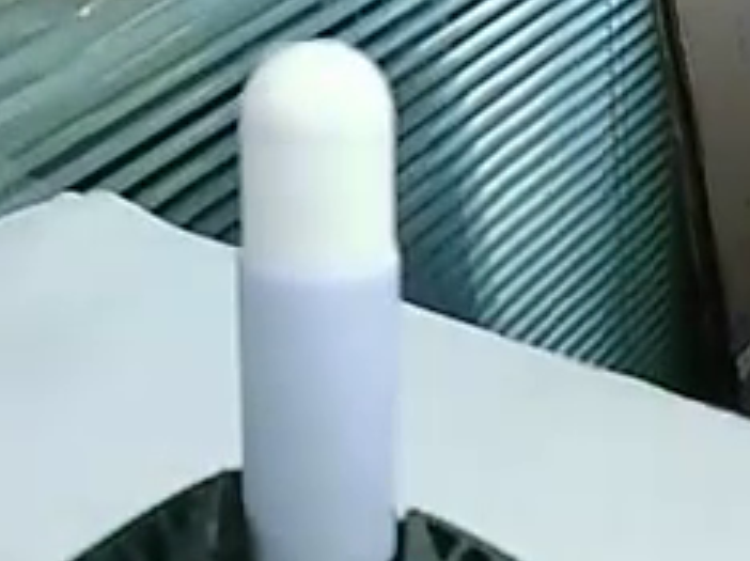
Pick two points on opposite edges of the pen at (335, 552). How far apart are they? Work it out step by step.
Actual size: about 1.3 cm
Endpoints: (256, 552), (394, 553)
Size in pixels = sqrt((394 - 256)^2 + (553 - 552)^2) = 138 px
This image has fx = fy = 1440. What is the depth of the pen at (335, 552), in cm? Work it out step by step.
Depth = focal length * actual size / size in pixels = 1440 * 1.3 / 138 = 13.6 cm
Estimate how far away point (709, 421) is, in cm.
56.1
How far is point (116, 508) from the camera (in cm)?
57.5
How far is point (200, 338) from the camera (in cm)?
65.8
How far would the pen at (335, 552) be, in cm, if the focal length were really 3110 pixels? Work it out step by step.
Depth = focal length * actual size / size in pixels = 3110 * 1.3 / 138 = 29.3 cm
